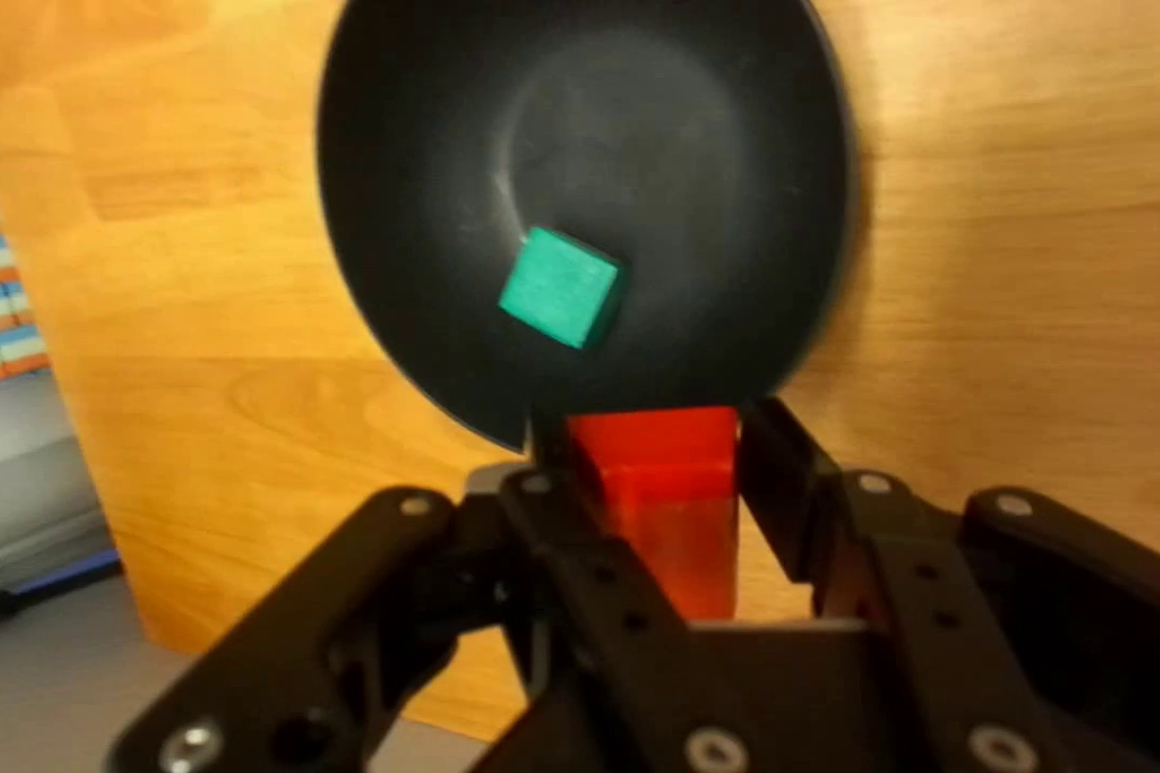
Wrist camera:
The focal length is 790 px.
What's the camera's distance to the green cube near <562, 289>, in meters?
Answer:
Looks like 0.284 meters.
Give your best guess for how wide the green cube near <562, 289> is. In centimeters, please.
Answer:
My estimate is 4.0 centimeters.
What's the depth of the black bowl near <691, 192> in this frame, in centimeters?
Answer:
27.3 centimeters.
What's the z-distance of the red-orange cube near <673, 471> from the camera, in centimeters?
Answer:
Estimated at 14.5 centimeters.
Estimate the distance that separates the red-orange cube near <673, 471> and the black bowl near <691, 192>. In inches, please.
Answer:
Somewhere around 6.1 inches.
